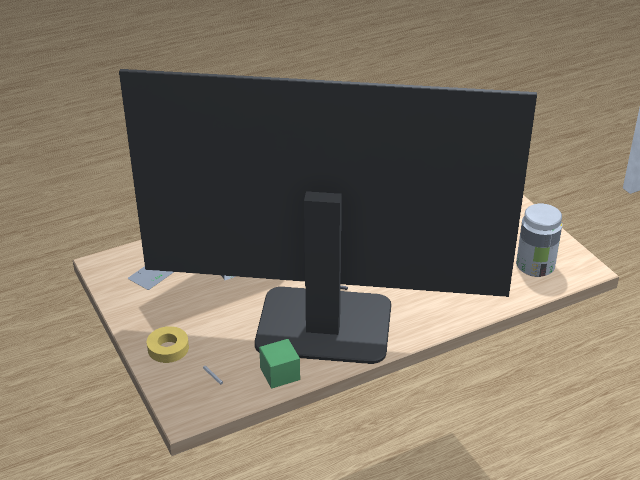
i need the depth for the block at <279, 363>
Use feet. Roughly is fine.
5
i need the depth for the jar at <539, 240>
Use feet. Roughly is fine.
6
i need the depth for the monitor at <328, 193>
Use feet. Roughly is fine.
5
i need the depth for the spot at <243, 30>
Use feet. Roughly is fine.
15
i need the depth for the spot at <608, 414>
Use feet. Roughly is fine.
9
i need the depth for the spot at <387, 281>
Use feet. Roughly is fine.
6
